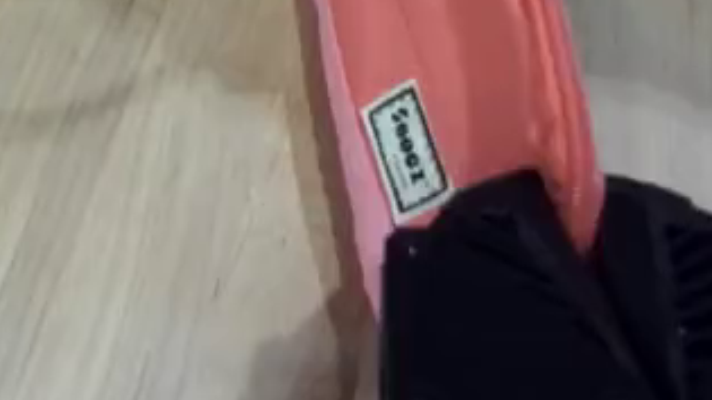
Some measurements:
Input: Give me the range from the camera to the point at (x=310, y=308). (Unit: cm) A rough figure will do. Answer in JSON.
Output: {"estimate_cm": 26}
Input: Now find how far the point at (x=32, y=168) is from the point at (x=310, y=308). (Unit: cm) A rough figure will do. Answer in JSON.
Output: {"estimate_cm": 9}
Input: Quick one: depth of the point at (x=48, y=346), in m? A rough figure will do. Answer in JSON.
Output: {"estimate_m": 0.23}
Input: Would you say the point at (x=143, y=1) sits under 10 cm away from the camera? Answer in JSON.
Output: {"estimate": false}
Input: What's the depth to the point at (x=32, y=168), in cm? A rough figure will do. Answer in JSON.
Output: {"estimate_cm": 25}
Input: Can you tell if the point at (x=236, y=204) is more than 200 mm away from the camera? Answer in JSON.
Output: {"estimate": true}
